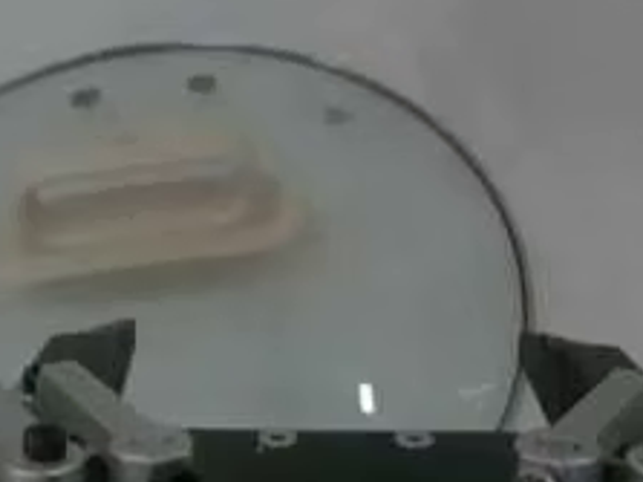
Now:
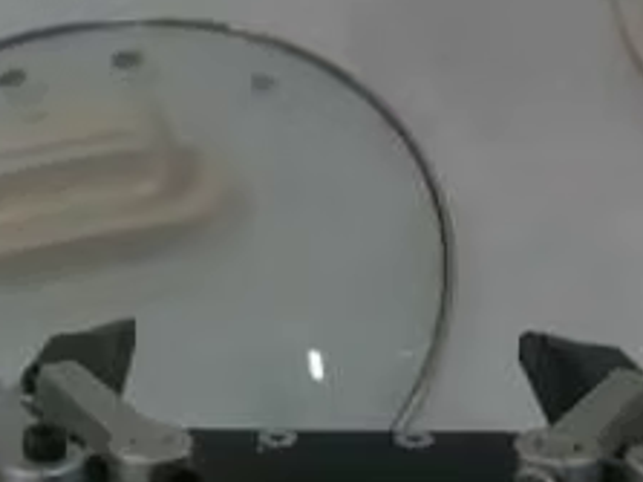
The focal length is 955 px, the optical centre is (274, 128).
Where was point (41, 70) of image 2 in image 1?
[116, 90]
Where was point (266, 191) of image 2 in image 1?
[340, 224]
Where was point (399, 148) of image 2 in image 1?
[474, 187]
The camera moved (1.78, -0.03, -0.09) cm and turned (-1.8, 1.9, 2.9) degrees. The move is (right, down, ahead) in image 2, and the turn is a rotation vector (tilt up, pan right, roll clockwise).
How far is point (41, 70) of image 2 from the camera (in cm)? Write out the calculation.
Match in image 1: (116, 90)
Lens distortion: small
Corrected for the turn = (116, 90) rotated by (1.8, -1.9, -2.9) degrees = (80, 69)
Disparity in x = 80 - 41 = 39 px
Pixels from centre = 80 - 274 = -194 px
Depth = (focal length * move right - pixels from centre * move ahead) / disparity = (955 * 1.78 - (-194) * (-0.09)) / 39 = (1699.9 - 17.46) / 39 = 1682.44 / 39 = 43.1 cm
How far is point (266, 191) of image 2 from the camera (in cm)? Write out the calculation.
Match in image 1: (340, 224)
Lens distortion: small
Corrected for the turn = (340, 224) rotated by (1.8, -1.9, -2.9) degrees = (312, 191)
Disparity in x = 312 - 266 = 46 px
Pixels from centre = 312 - 274 = 38 px
Depth = (focal length * move right - pixels from centre * move ahead) / disparity = (955 * 1.78 - 38 * (-0.09)) / 46 = (1699.9 - (-3.42)) / 46 = 1703.32 / 46 = 37.0 cm
